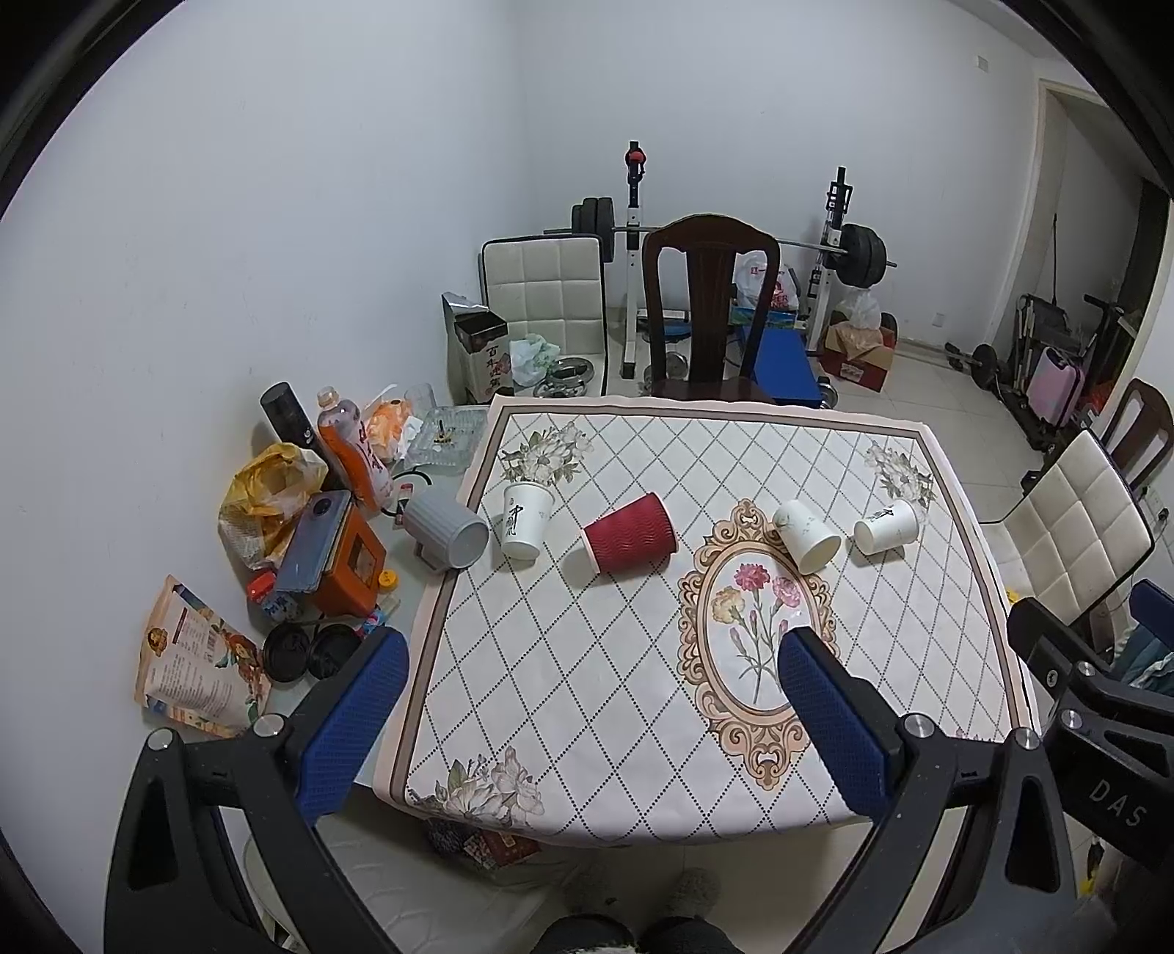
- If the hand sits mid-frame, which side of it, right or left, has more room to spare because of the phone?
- Right
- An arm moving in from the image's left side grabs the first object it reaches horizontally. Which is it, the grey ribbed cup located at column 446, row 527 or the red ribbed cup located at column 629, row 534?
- The grey ribbed cup
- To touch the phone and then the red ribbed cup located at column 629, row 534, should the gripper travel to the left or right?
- Right
